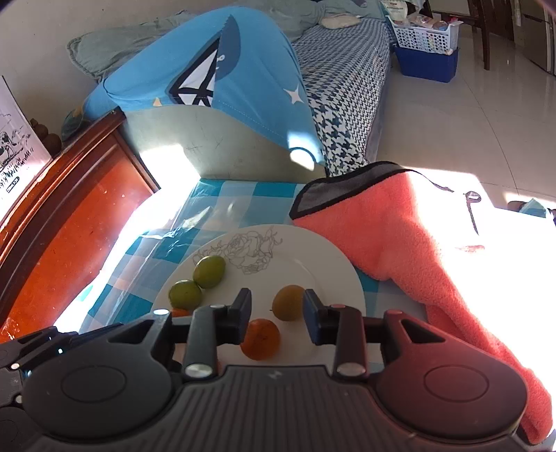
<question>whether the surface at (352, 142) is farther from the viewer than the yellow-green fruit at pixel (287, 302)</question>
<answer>yes</answer>
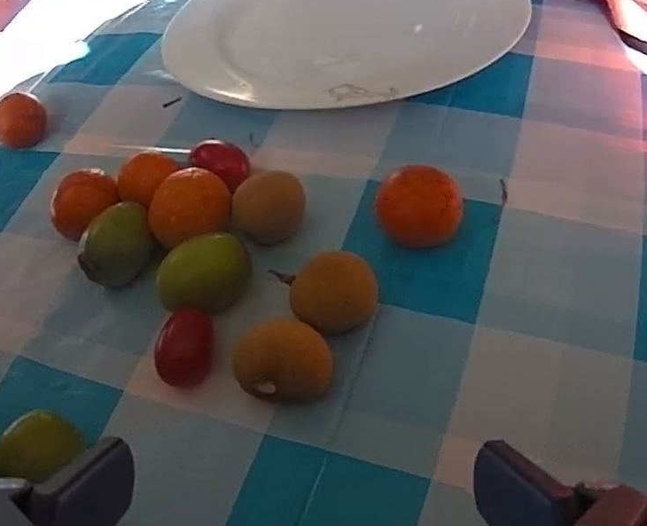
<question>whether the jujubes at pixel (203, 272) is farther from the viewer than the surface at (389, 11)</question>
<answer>no</answer>
